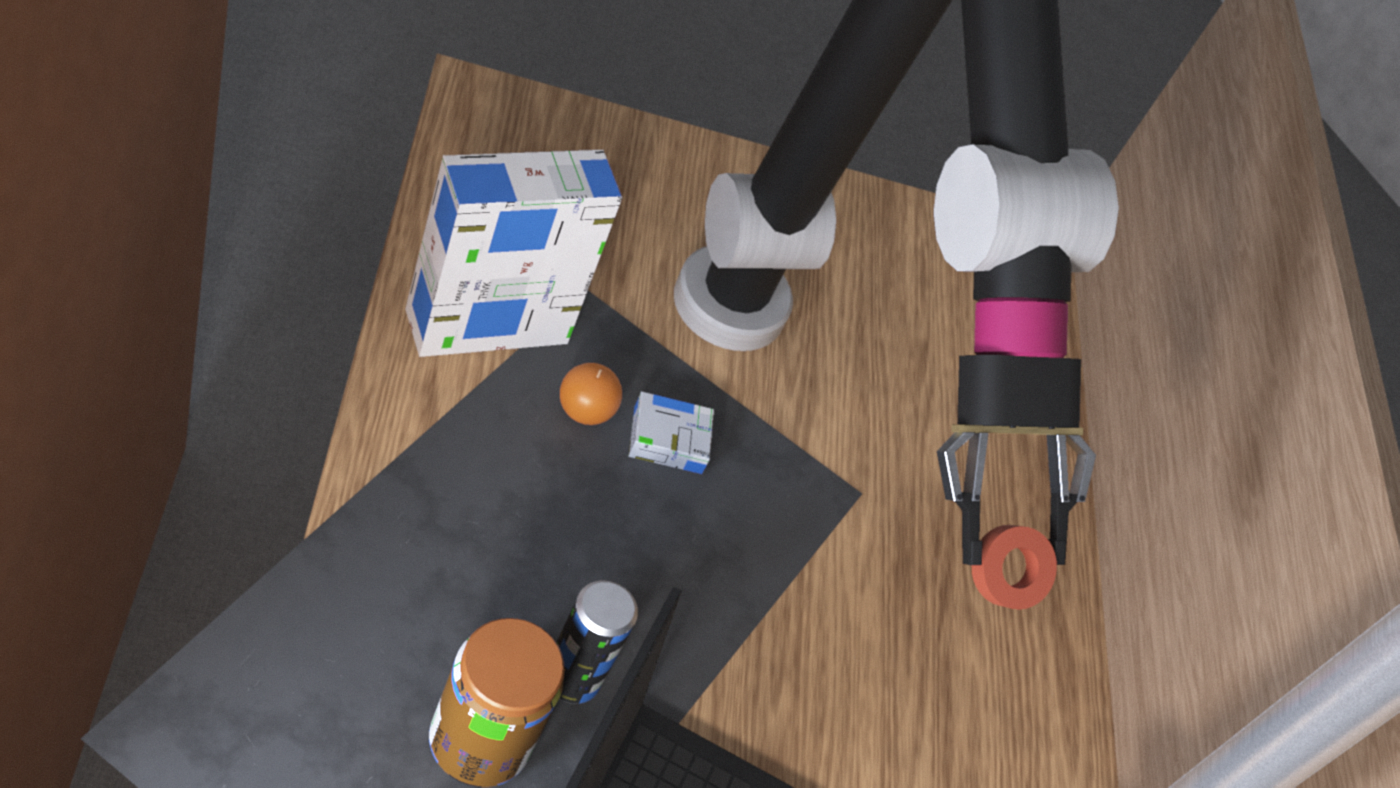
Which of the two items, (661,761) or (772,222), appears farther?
(772,222)

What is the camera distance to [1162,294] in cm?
177.0

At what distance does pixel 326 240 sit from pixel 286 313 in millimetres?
183

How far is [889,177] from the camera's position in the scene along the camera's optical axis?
136.08 inches

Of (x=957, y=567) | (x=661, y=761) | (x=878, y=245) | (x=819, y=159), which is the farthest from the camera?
(x=878, y=245)

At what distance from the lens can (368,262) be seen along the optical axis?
2920 millimetres

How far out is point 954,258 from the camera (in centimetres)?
129.0

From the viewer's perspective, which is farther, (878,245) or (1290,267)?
(878,245)

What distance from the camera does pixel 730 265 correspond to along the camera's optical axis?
1687 millimetres

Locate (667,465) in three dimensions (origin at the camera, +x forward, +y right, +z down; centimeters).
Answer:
(166.7, -3.2, 7.1)

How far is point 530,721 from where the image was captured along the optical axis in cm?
131.9

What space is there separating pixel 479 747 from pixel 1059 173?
2.109ft

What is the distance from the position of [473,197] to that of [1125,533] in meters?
0.749

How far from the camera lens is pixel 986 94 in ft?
4.165

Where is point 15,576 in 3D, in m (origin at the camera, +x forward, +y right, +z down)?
(1.510, -0.619, 0.165)

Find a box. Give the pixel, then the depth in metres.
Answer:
(671,433), 1.658 metres

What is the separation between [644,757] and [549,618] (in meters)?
0.159

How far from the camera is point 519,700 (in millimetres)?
1305
